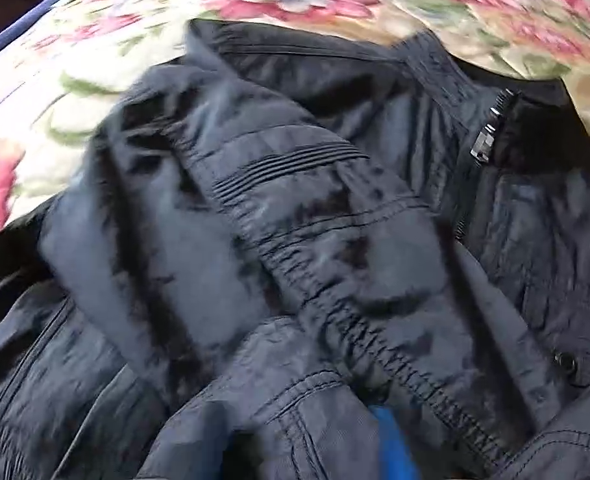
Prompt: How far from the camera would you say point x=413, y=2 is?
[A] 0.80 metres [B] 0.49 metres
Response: B

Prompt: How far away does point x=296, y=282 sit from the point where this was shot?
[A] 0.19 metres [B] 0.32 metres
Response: A

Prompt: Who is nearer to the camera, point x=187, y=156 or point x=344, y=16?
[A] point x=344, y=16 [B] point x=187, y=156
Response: B

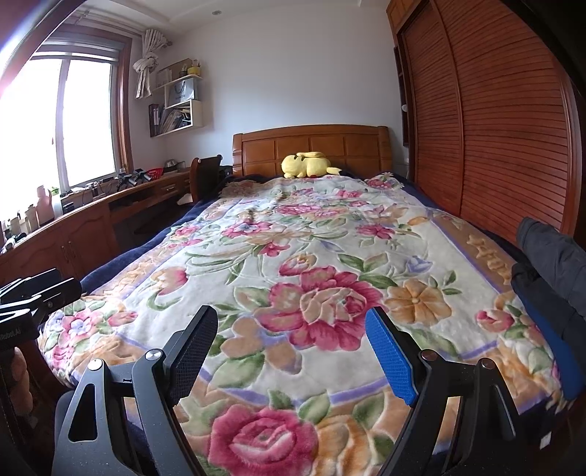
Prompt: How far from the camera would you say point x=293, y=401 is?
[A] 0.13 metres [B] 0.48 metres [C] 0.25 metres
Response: C

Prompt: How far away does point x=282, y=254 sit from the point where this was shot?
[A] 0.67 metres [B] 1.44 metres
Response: A

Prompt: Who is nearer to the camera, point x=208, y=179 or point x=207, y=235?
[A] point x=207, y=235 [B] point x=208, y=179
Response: A

